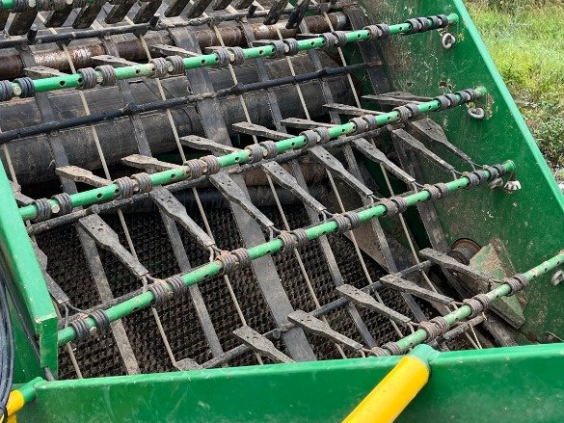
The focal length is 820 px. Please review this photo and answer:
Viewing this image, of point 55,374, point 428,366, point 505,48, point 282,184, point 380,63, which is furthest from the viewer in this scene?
point 505,48

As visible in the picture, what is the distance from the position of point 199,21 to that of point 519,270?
5.43 ft

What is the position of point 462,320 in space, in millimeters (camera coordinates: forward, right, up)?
(2891, 626, -376)

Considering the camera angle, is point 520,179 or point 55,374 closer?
point 55,374

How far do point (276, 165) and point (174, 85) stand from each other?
620mm

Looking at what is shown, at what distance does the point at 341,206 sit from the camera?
3420mm

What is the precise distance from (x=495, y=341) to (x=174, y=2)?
190 cm

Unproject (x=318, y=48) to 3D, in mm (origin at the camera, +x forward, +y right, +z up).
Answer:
(3327, 150, 669)

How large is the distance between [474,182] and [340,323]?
2.51ft

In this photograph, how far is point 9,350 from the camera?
1.89 metres

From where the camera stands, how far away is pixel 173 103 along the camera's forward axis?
3.22 m

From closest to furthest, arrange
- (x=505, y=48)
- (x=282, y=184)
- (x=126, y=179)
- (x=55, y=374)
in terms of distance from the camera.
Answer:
(x=55, y=374) < (x=126, y=179) < (x=282, y=184) < (x=505, y=48)

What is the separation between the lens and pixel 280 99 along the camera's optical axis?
355 centimetres

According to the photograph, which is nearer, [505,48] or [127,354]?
[127,354]

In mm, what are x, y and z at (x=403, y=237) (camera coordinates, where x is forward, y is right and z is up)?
(3621, 532, -112)

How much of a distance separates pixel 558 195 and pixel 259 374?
1.88 m

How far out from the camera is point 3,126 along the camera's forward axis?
2.93 meters

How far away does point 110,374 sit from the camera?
110 inches

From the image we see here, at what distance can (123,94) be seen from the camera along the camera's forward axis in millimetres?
3228

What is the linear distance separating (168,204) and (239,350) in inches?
21.6

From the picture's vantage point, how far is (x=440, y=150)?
3511mm

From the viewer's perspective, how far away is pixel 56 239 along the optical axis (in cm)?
300

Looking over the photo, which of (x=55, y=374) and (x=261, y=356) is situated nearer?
(x=55, y=374)
